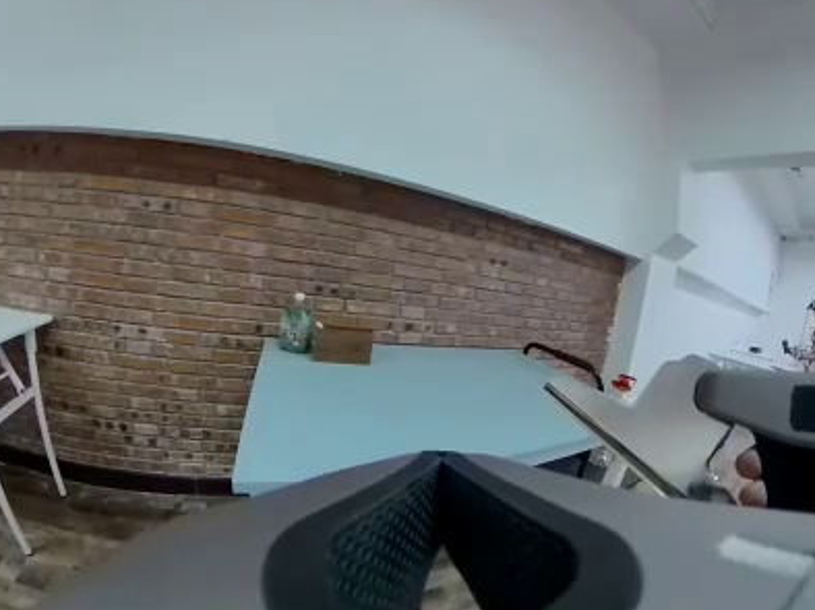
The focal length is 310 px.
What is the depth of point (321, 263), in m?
1.151
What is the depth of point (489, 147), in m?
1.222
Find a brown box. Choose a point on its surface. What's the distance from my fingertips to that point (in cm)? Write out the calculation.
Where the fingertips would meet: at (458, 441), depth: about 11.0 cm
Brown box: at (348, 346), depth: about 99.1 cm
Ahead = object depth - fingertip depth = 99.1 - 11.0 = 88.1 cm
Right of the fingertips: about -29.7 cm
Down from the fingertips: about 10.4 cm
Distance = sqrt(ahead^2 + right^2 + down^2) = sqrt(88.1^2 + (-29.7)^2 + 10.4^2) = 93.6 cm
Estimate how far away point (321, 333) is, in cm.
95.2
